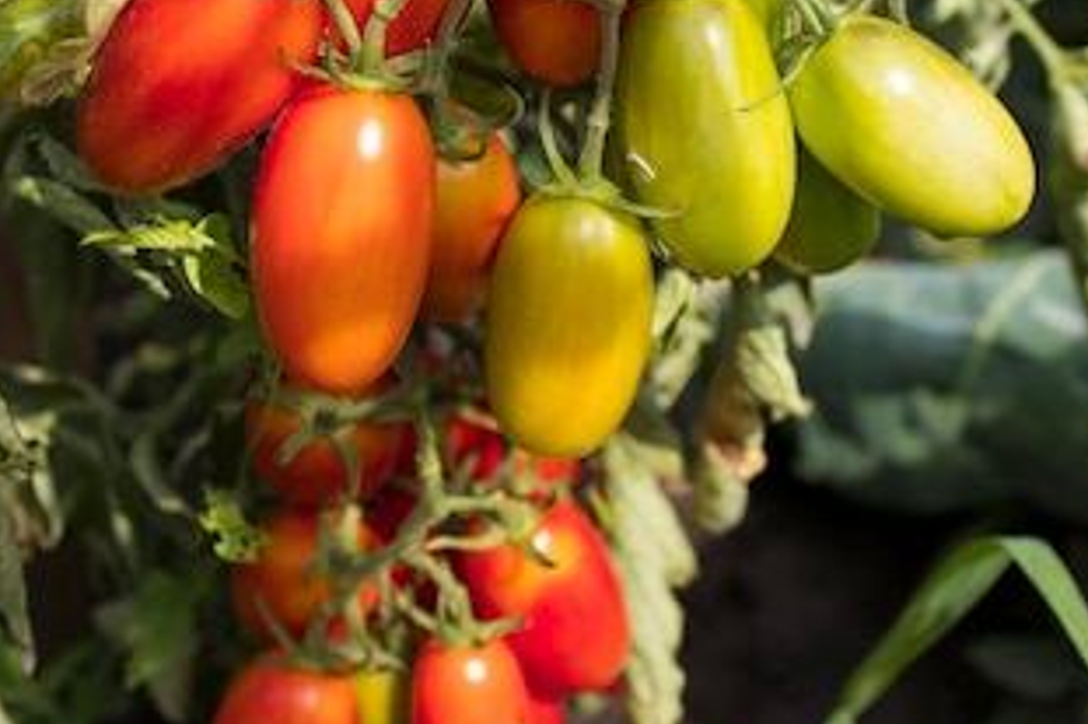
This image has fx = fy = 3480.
i need the depth for point (928, 190)
A) 20.3 centimeters
B) 39.0 centimeters
C) 75.1 centimeters

C) 75.1 centimeters

the depth at the ripening tomato located at (341, 232)?
A) 72.5 centimeters
B) 45.8 centimeters

A) 72.5 centimeters

At what distance from the camera does point (582, 194) appear?
A) 42.5 centimeters
B) 75.6 centimeters
C) 13.4 centimeters
D) 23.9 centimeters

B) 75.6 centimeters

What's the depth of point (592, 302) in this frame?
A) 45.2 centimeters
B) 126.3 centimeters
C) 211.0 centimeters
D) 75.6 centimeters

D) 75.6 centimeters

Checking: how far is the ripening tomato located at (341, 232) from point (592, 302)?
A) 6.4 centimeters
B) 28.0 centimeters
C) 13.4 centimeters
D) 3.1 centimeters

A) 6.4 centimeters

How far is point (582, 365) from point (582, 194)?
A) 7.5 centimeters
B) 2.0 centimeters
C) 3.8 centimeters

C) 3.8 centimeters

Is point (582, 365) at less than 200 centimeters from the camera?
A) Yes
B) No

A) Yes

